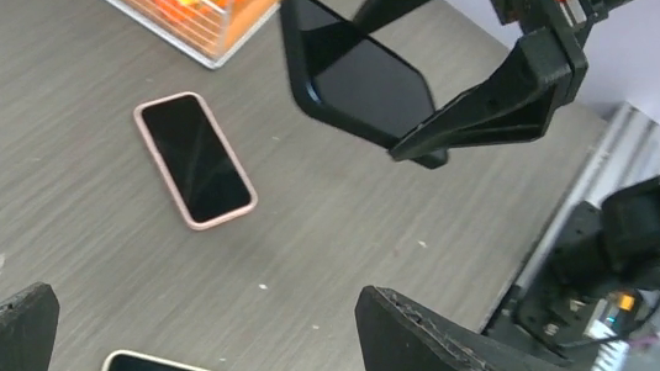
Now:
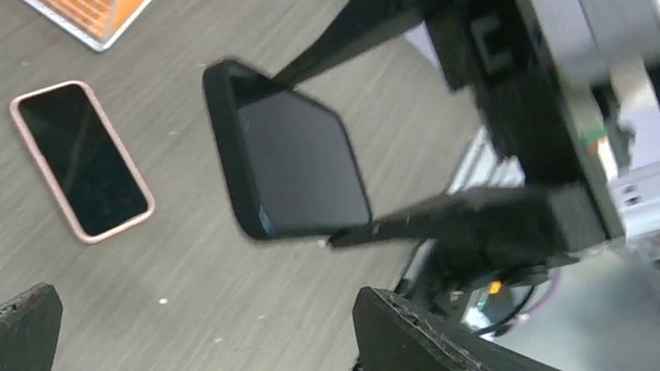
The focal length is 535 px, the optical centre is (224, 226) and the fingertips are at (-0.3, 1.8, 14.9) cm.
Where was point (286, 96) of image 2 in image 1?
[365, 44]
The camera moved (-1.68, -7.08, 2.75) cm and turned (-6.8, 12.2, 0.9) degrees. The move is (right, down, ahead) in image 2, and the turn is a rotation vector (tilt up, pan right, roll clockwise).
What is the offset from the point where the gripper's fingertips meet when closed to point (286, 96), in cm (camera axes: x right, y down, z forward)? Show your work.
Match in image 1: (365, 44)
Lens distortion: small
Without the rotation = (365, 44) rotated by (6.8, -12.2, -0.9) degrees = (248, -24)
Parallax in y = -24 - 96 = -120 px
Pixels from centre = -24 - 226 = -250 px
Depth = (focal length * move down - pixels from centre * move ahead) / parallax = (535 * (-7.08) - (-250) * 2.75) / (-120) = (-3787.8 - (-687.5)) / (-120) = -3100.3 / (-120) = 25.8 cm
Right of the camera = (x - centre x) * depth / focal length = (286 - 224) * 25.8 / 535 = 3.0 cm
Down from the camera = (y - centre y) * depth / focal length = (96 - 226) * 25.8 / 535 = -6.3 cm
Offset = (right, down, depth) - fingertips = (3.0, -6.3, 25.8) - (-0.3, 1.8, 14.9) = (3.3, -8.1, 10.9) cm
Would the fingertips close on that exact spot? no
